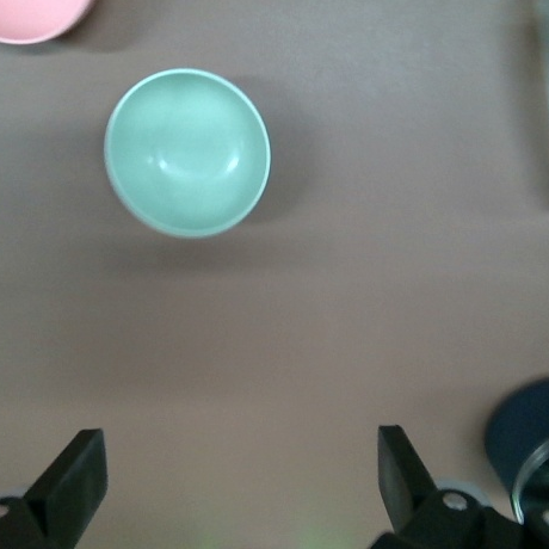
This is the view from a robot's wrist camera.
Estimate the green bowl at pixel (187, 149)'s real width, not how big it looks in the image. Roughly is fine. 6 in
